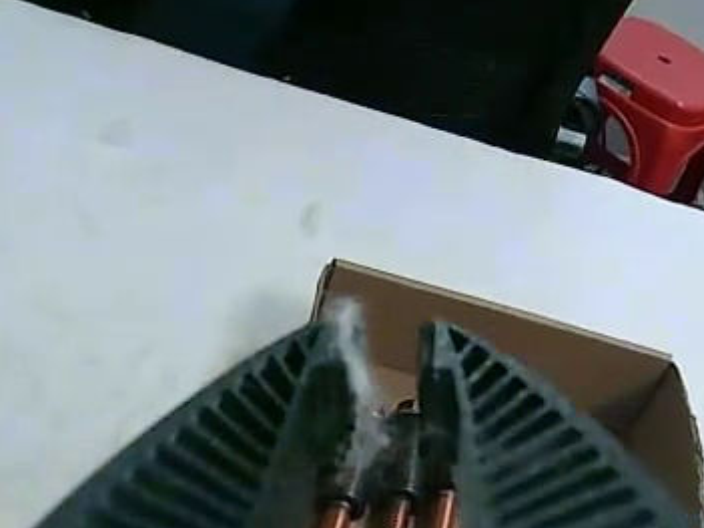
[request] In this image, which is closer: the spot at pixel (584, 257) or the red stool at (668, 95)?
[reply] spot at pixel (584, 257)
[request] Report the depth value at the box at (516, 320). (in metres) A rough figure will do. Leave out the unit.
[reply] 0.36
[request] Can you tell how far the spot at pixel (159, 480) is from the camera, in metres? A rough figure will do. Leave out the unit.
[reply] 0.10
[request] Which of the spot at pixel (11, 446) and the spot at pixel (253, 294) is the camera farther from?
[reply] spot at pixel (253, 294)
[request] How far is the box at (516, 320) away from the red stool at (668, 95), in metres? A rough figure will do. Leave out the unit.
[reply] 0.95
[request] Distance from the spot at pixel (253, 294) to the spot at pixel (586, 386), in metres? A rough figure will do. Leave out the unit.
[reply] 0.15
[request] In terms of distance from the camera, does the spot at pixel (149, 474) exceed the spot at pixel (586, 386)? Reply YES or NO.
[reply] NO
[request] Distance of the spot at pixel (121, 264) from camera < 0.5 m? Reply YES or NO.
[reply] YES
